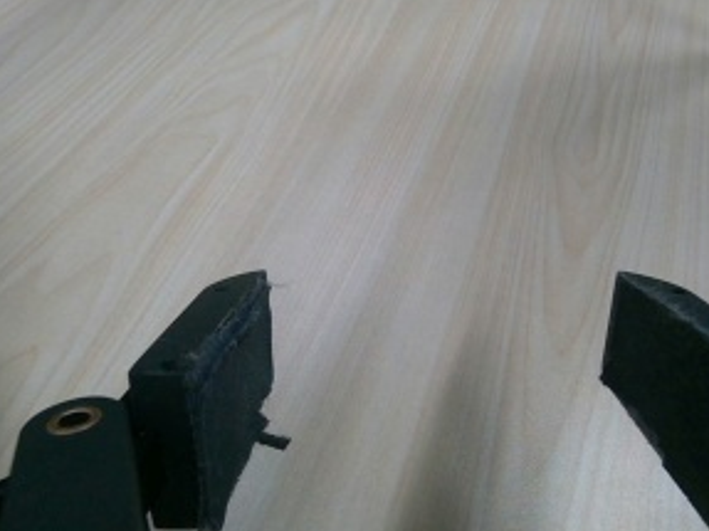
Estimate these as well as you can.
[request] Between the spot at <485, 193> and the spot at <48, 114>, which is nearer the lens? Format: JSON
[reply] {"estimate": "spot at <485, 193>"}
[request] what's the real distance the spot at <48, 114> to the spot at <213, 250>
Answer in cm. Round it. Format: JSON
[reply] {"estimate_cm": 13}
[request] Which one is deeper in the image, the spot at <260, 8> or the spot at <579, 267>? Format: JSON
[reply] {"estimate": "spot at <260, 8>"}
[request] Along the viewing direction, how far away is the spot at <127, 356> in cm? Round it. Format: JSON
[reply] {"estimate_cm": 18}
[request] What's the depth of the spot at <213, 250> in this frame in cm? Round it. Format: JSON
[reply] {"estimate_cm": 21}
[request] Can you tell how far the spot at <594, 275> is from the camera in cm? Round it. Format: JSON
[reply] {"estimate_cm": 19}
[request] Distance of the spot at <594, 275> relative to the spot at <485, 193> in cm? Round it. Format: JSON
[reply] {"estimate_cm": 5}
